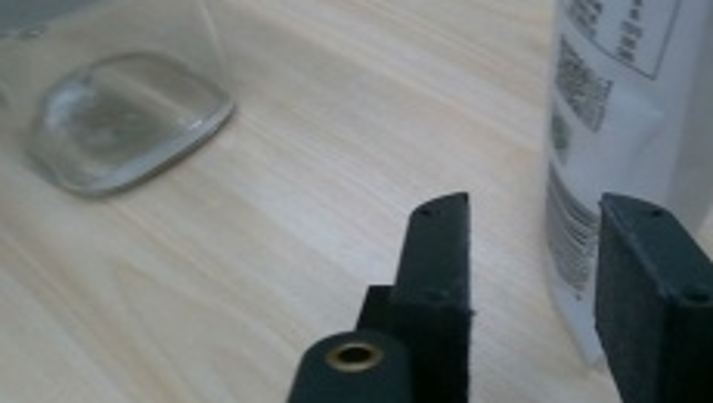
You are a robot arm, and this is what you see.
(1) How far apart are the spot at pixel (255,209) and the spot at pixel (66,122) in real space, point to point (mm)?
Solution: around 63 millimeters
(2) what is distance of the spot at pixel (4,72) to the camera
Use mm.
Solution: around 210 millimeters
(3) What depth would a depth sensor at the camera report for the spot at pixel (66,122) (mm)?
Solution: around 229 millimeters
